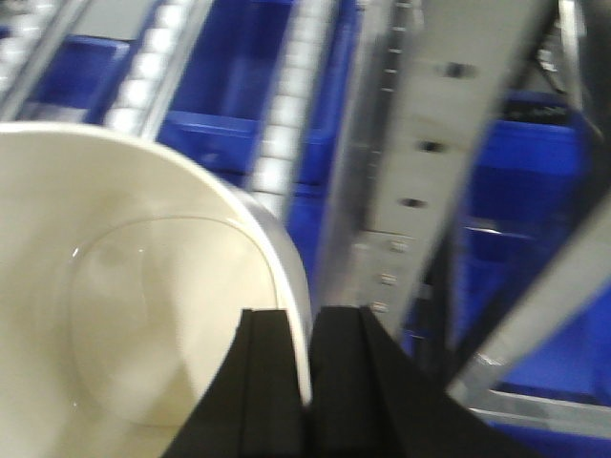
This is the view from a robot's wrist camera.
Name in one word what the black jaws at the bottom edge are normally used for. Gripping
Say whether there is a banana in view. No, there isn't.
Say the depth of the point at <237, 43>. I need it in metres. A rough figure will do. ~0.98 m
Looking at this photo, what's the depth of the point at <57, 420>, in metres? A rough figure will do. ~0.16 m
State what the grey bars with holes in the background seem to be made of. They seem to be made of metal.
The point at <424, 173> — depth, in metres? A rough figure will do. ~0.28 m
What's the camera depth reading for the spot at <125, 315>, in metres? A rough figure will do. ~0.18 m
